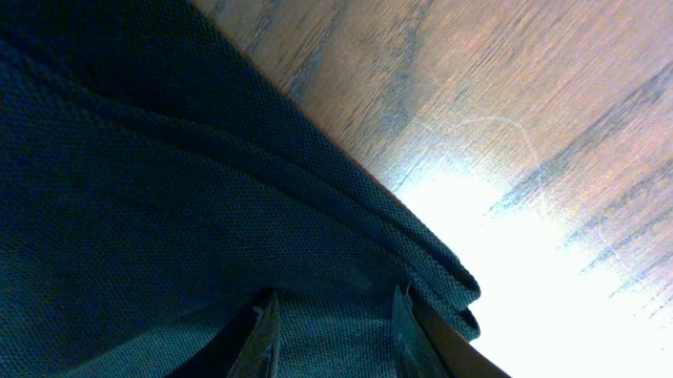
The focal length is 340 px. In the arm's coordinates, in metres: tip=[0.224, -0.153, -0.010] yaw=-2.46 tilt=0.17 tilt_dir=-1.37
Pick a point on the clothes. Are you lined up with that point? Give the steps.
Clothes: pixel (157, 177)
Going straight down, the gripper lands at: (332, 308)
Gap right in the image ≈ -0.044 m
Gap up in the image ≈ 0.038 m
Image right, in the arm's axes = (cos(yaw), sin(yaw)) = (cos(-2.46), sin(-2.46)) = (-0.777, -0.630)
Image up, in the arm's axes = (-sin(yaw), cos(yaw)) = (0.630, -0.777)
Move = gap right × image right + gap up × image up = -0.044 × (-0.777, -0.630) + 0.038 × (0.630, -0.777) = (0.058, -0.002) m
Target = tip + move = (0.224, -0.153) + (0.058, -0.002) = (0.282, -0.155) m
Distance to move = √(0.058² + (-0.002)²) = 0.058 m
Lined up (within 0.02 m)? 0.058 ≥ 0.02, so no
